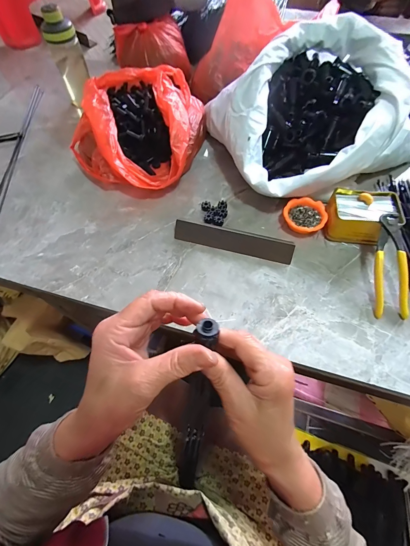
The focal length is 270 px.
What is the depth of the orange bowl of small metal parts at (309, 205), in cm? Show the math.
Edges: (282, 215), (327, 215)
Real size ≈ 8.4 cm
Apparent size = 327 - 282 = 45 px
Distance = focal length * real size / apparent size = 270 * 8.4 / 45 = 50.4 cm
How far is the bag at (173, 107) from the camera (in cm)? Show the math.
Edges: (73, 134), (205, 134)
Real size ≈ 29.1 cm
Apparent size = 205 - 73 = 132 px
Distance = focal length * real size / apparent size = 270 * 29.1 / 132 = 59.5 cm
